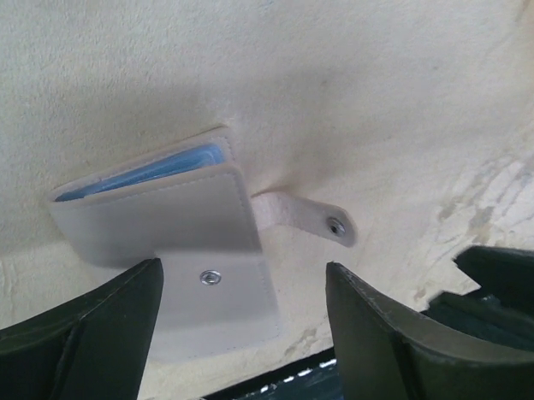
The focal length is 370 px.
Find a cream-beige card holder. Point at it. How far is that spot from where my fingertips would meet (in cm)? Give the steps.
Where the fingertips would meet: pixel (242, 268), depth: about 14.8 cm
Cream-beige card holder: pixel (169, 222), depth: about 13.4 cm
Ahead = object depth - fingertip depth = 13.4 - 14.8 = -1.4 cm
Right of the fingertips: about -2.6 cm
Down from the fingertips: about -1.9 cm
Total distance = sqrt(ahead^2 + right^2 + down^2) = sqrt((-1.4)^2 + (-2.6)^2 + (-1.9)^2) = 3.5 cm
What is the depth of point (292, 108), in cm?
17.0
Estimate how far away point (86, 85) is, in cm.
13.2
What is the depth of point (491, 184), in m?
0.266
